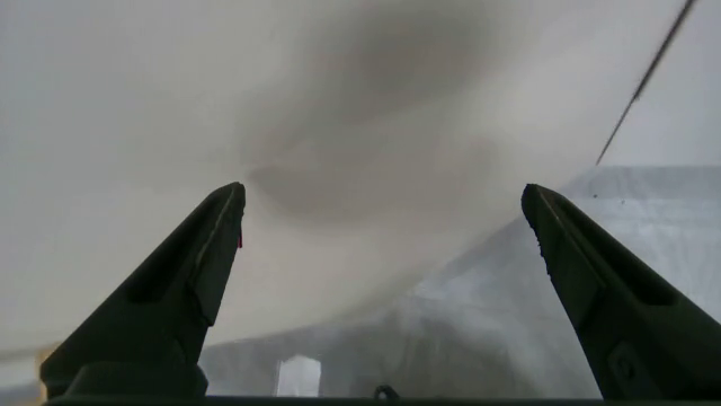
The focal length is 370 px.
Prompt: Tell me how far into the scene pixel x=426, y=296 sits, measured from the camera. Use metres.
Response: Roughly 0.695 metres from the viewpoint.

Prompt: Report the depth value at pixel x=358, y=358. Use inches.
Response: 28.7 inches from the camera.

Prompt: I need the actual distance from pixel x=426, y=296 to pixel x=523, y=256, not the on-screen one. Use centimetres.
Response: My estimate is 18.8 centimetres.

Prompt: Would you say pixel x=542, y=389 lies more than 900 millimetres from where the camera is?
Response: no

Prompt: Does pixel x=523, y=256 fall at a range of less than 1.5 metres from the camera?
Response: yes

